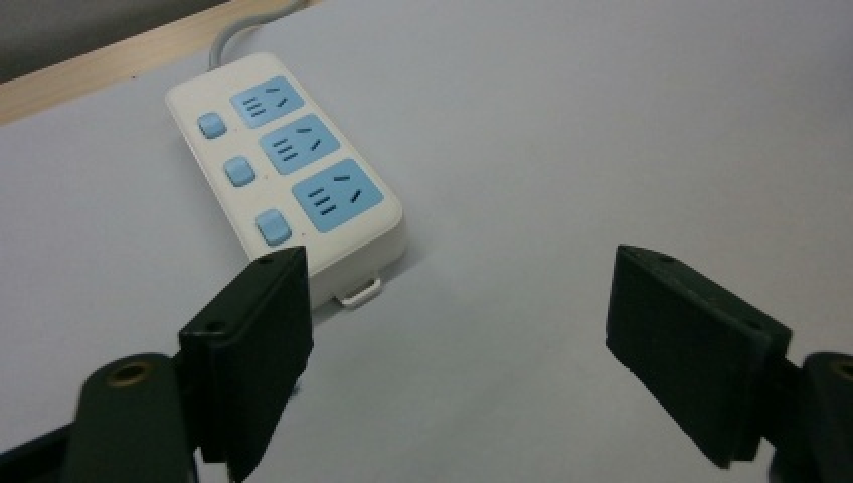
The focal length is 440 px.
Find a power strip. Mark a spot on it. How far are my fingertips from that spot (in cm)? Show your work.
Where the fingertips would meet: at (463, 270), depth ≈ 11.4 cm
Power strip: at (302, 196), depth ≈ 20.8 cm
Ahead = object depth - fingertip depth = 20.8 - 11.4 = 9.4 cm
Right of the fingertips ≈ -6.8 cm
Down from the fingertips ≈ -2.9 cm
Total distance = sqrt(ahead^2 + right^2 + down^2) = sqrt(9.4^2 + (-6.8)^2 + (-2.9)^2) = 12.0 cm
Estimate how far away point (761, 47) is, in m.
0.313
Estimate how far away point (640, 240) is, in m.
0.224
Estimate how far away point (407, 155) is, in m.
0.262
